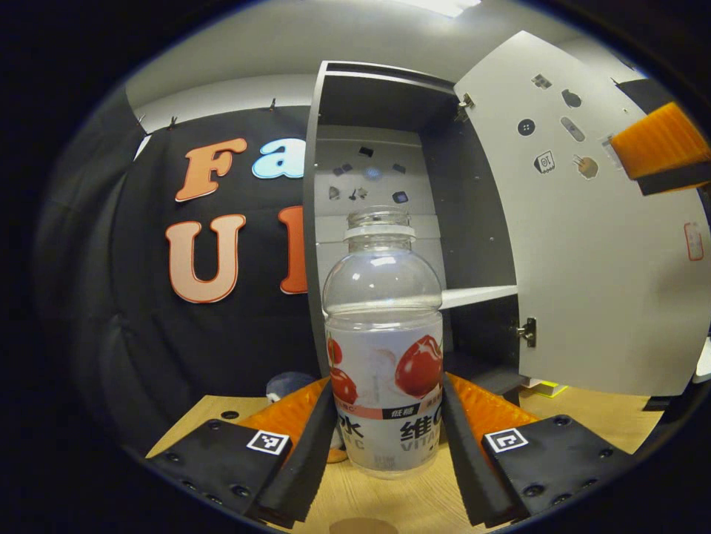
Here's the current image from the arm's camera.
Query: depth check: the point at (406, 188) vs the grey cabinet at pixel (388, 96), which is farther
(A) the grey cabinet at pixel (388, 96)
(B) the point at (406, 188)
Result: B
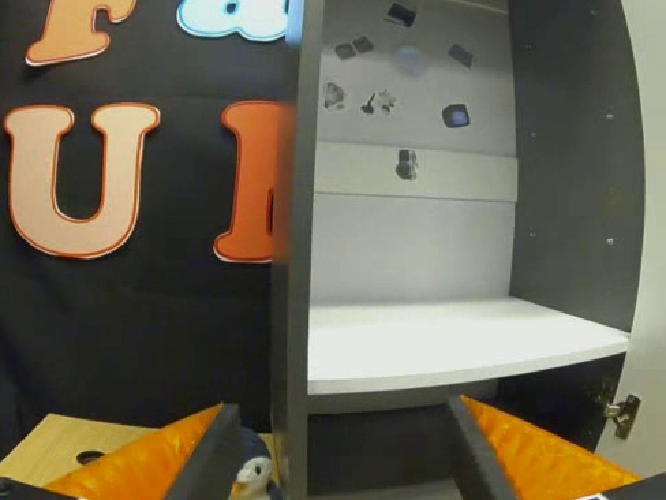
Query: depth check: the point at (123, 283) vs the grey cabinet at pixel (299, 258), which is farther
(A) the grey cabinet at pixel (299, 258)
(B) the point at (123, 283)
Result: B
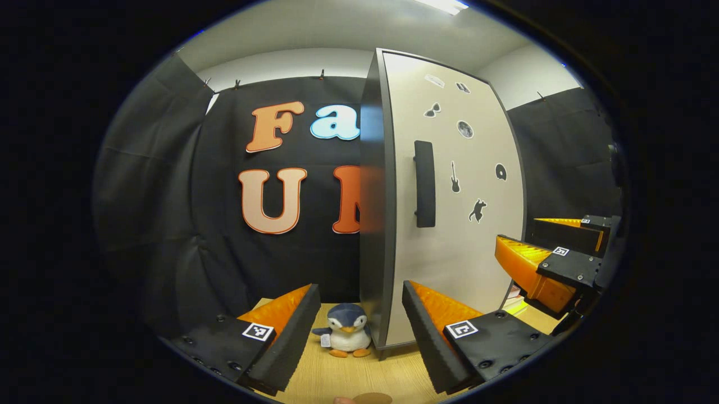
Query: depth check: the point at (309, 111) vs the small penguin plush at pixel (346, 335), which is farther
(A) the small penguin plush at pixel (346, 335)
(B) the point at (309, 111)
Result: B
